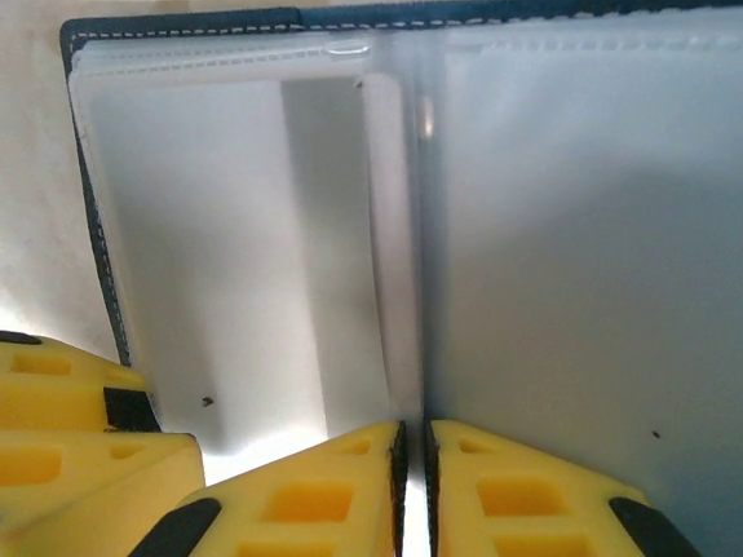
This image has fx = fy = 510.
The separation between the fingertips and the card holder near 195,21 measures 8 centimeters.
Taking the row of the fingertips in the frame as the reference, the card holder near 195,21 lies above it.
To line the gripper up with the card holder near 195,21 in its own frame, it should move 4 centimeters left and 7 centimeters up.
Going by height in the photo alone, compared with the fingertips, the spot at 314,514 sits lower.
